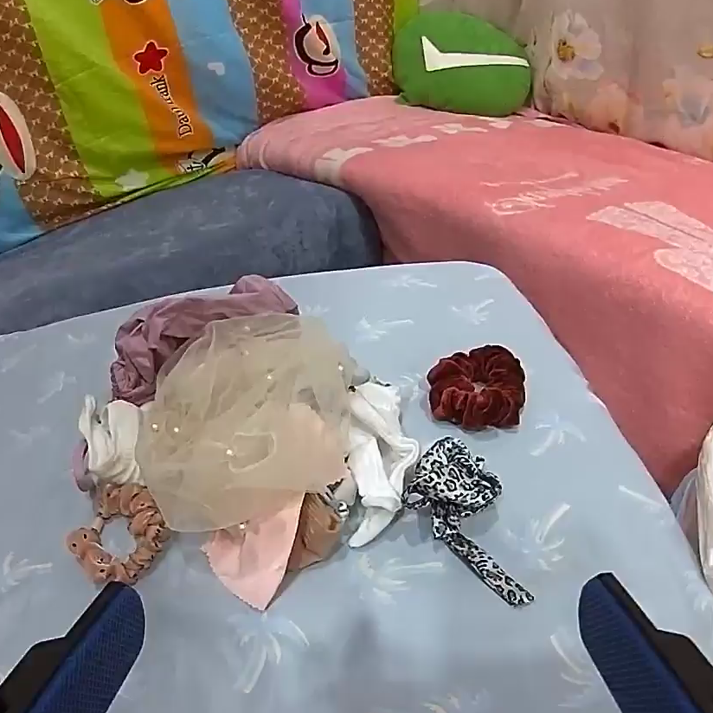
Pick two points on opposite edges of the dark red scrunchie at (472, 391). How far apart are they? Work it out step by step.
True size ~ 7.0 cm
Edges: (429, 391), (523, 384)
Size in the image = sqrt((523 - 429)**2 + (391 - 384)**2) = 94 px
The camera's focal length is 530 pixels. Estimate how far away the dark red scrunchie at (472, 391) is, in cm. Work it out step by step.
Depth = focal length * true size / size in the image = 530 * 7.0 / 94 = 39.5 cm
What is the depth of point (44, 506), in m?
0.34
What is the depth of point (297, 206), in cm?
82.0
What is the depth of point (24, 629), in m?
0.27
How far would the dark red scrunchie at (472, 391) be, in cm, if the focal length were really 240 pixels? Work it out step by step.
Depth = focal length * true size / size in the image = 240 * 7.0 / 94 = 17.9 cm
